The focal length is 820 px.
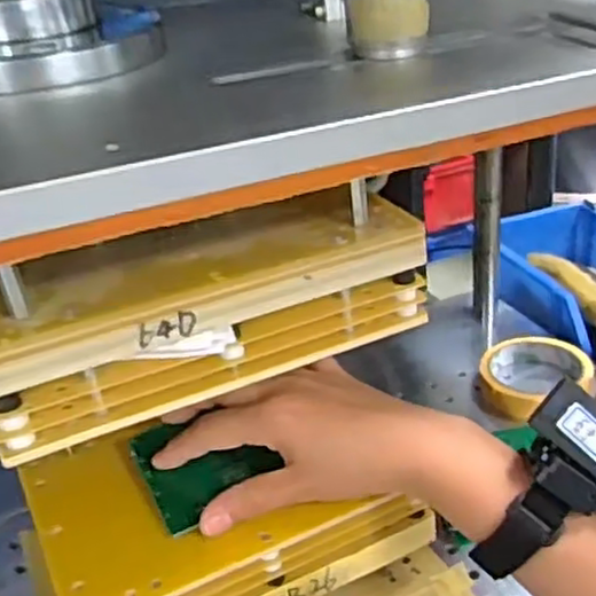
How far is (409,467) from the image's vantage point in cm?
39.9

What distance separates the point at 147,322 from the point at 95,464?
0.575 ft

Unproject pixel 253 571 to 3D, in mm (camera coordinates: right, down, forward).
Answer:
(-22, 142, 421)

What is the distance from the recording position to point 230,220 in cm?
39.9

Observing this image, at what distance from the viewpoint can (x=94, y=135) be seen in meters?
0.422

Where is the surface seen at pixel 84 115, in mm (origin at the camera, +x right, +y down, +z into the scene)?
(-98, -85, 422)

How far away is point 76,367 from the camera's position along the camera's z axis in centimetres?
33.7

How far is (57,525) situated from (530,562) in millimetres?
246

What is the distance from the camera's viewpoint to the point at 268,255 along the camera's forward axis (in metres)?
0.370

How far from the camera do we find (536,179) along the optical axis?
910 mm

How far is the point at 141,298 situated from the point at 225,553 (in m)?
0.153

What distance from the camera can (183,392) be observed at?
0.368 metres

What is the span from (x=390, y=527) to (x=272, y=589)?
7.4 cm

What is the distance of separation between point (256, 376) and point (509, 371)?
1.134ft

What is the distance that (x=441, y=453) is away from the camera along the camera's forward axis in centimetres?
39.5

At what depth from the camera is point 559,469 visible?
1.200 feet

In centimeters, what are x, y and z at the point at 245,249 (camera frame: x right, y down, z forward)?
(-2.1, -2.0, 37.3)
